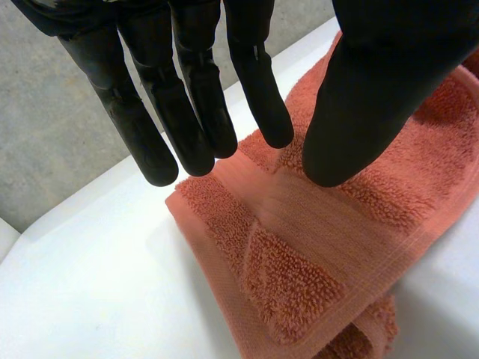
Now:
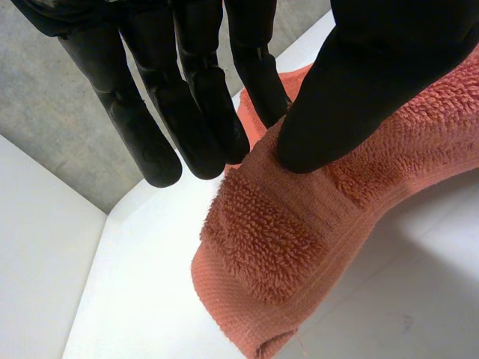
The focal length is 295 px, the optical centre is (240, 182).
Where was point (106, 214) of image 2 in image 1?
[20, 232]
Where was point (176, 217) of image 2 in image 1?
[84, 247]
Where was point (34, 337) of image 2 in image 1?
out of view
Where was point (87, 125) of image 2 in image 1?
[8, 128]
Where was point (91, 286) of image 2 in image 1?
out of view
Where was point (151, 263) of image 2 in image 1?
[38, 304]
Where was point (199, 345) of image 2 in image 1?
out of view
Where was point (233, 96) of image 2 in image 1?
hidden
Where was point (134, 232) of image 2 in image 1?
[37, 260]
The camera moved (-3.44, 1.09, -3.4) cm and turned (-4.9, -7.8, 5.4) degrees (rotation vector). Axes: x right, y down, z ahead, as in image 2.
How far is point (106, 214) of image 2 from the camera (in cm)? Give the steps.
In image 1: (20, 232)
Lens distortion: small
With the camera's turn undone = (20, 232) rotated by (4.9, 7.8, -5.4) degrees = (83, 220)
Shift in x = 83 - 106 = -23 px
Pixels from centre = 83 - 240 = -157 px
Depth = (focal length × move right - pixels from centre × move ahead) / shift = (295 × (-3.44) - (-157) × (-3.4)) / (-23) = (-1014.8 - 533.8) / (-23) = -1548.6 / (-23) = 67.3 cm
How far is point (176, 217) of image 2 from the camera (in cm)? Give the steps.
In image 1: (84, 247)
Lens distortion: small
With the camera's turn undone = (84, 247) rotated by (4.9, 7.8, -5.4) degrees = (139, 230)
Shift in x = 139 - 176 = -37 px
Pixels from centre = 139 - 240 = -101 px
Depth = (focal length × move right - pixels from centre × move ahead) / shift = (295 × (-3.44) - (-101) × (-3.4)) / (-37) = (-1014.8 - 343.4) / (-37) = -1358.2 / (-37) = 36.7 cm
